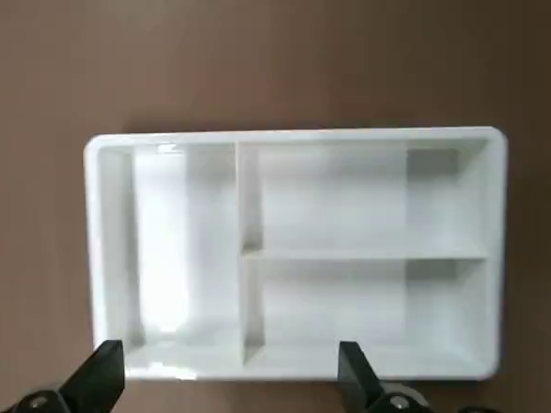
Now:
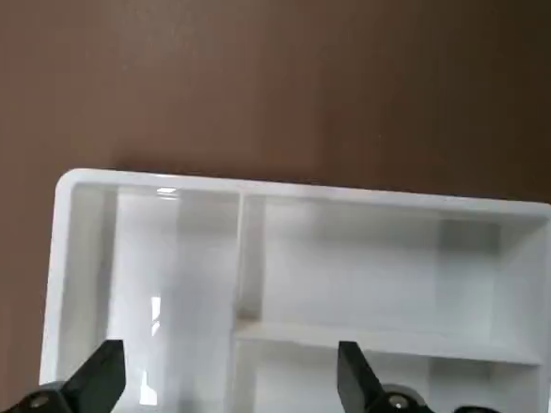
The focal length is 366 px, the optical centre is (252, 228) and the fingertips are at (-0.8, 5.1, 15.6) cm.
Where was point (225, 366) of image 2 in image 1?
[236, 290]
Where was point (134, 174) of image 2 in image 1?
[146, 135]
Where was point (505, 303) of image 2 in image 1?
[462, 212]
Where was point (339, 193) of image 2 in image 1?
[318, 135]
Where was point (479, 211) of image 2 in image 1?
[436, 138]
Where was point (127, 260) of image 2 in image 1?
[148, 210]
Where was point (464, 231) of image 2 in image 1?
[428, 157]
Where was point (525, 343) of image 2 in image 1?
[478, 240]
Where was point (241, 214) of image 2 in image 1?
[237, 160]
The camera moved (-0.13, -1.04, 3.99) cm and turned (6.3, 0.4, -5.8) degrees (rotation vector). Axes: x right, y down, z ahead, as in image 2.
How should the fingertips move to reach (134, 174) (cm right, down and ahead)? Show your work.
In image 1: (146, 135)
Lens distortion: small
With the camera's turn undone = (146, 135) rotated by (-6.3, -0.4, 5.8) degrees = (153, 167)
Disparity in x = 153 − 134 = 19 px
Pixels from centre = 153 − 252 = -99 px
Depth = (focal length × move right − pixels from centre × move ahead) ÷ disparity = (366 × (-0.13) − (-99) × 3.99) ÷ 19 = (-47.58 − (-395.01)) ÷ 19 = 347.43 ÷ 19 = 18.3 cm
Right of the camera = (x − centre x) × depth ÷ focal length = (134 − 252) × 18.3 ÷ 366 = -5.9 cm
Down from the camera = (y − centre y) × depth ÷ focal length = (174 − 228) × 18.3 ÷ 366 = -2.7 cm
Offset = (right, down, depth) − fingertips = (-5.9, -2.7, 18.3) − (-0.8, 5.1, 15.6) = (-5.1, -7.8, 2.7) cm
Between the fingers? no
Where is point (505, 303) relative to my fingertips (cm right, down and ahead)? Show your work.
In image 1: (462, 212)
Lens distortion: small
With the camera's turn undone = (462, 212) rotated by (-6.3, -0.4, 5.8) degrees = (458, 273)
Disparity in x = 458 − 505 = -47 px
Pixels from centre = 458 − 252 = 206 px
Depth = (focal length × move right − pixels from centre × move ahead) ÷ disparity = (366 × (-0.13) − 206 × 3.99) ÷ (-47) = (-47.58 − 821.94) ÷ (-47) = -869.52 ÷ (-47) = 18.5 cm
Right of the camera ≈ 12.9 cm
Down from the camera ≈ 3.9 cm
Offset = (right, down, depth) − fingertips = (12.9, 3.9, 18.5) − (-0.8, 5.1, 15.6) = (13.7, -1.2, 2.9) cm
Between the fingers? no
